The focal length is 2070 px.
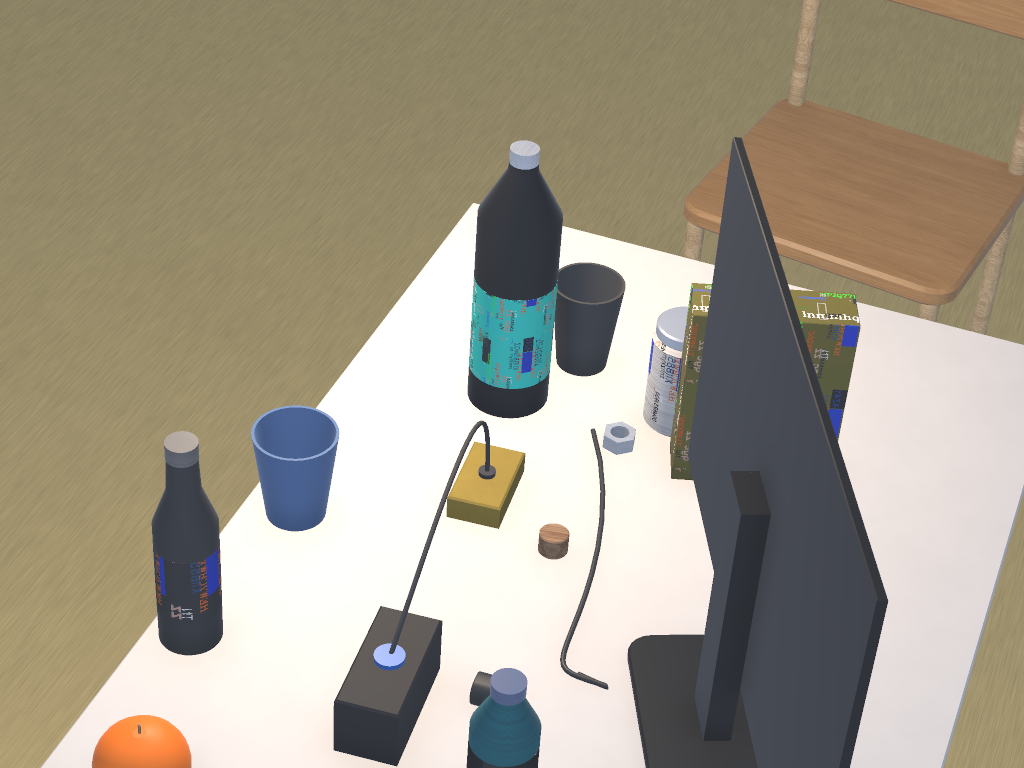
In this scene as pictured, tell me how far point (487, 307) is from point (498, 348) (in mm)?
49

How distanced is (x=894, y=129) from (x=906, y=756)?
1.690m

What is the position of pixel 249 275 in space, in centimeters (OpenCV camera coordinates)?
(-47.3, -19.6, 373.1)

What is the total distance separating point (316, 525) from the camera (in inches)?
81.54

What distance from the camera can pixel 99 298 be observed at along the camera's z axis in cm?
364.8

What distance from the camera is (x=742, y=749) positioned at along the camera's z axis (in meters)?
1.852

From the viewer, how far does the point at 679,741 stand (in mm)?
1856

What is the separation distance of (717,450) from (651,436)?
0.292m

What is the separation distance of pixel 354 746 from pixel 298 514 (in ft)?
0.990

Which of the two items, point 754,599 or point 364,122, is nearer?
point 754,599

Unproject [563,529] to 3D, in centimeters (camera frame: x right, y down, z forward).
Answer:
(5.1, 14.4, 205.4)

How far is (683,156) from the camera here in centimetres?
414.7

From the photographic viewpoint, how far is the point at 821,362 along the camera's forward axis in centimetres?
206.2

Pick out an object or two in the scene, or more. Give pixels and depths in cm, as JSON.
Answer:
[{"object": "nut", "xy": [619, 438], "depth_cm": 218.3}]

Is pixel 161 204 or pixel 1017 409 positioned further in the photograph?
pixel 161 204

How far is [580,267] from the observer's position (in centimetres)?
228.2

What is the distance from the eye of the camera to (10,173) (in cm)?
395.4

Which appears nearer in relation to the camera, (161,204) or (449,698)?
(449,698)
